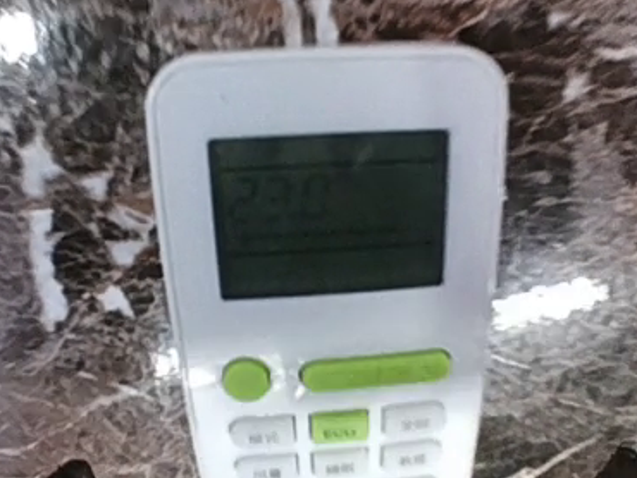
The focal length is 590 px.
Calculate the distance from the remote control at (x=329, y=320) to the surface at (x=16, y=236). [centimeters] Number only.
6.2
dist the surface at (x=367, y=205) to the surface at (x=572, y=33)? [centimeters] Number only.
5.2
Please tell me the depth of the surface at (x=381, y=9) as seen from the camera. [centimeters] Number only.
9.4
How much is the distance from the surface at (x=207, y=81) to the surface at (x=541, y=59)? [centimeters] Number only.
6.1
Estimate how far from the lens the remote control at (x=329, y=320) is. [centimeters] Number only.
9.7
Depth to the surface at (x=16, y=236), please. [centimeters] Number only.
10.4
